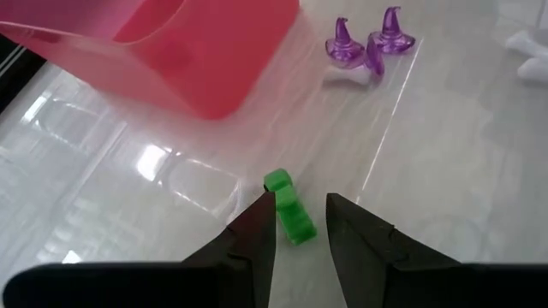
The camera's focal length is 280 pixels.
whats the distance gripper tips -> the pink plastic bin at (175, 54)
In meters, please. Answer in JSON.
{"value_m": 0.079}

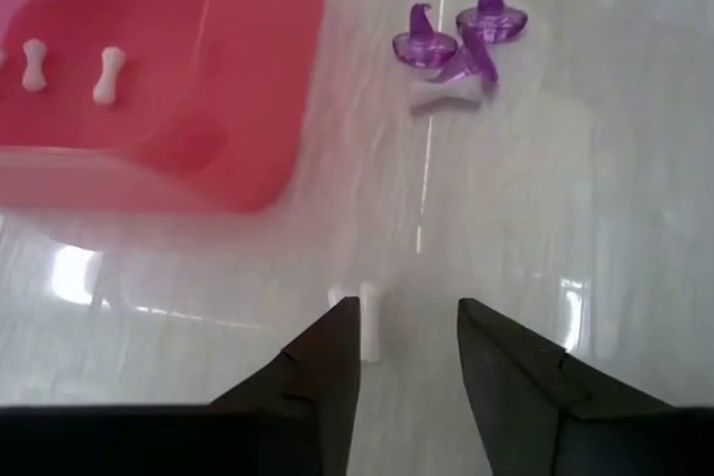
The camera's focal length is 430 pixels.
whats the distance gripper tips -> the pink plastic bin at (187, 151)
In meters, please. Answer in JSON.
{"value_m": 0.067}

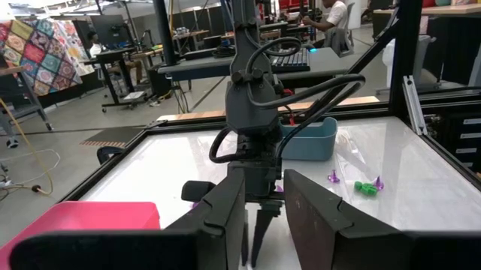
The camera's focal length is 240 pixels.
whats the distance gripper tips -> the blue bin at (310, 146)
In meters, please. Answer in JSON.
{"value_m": 0.392}

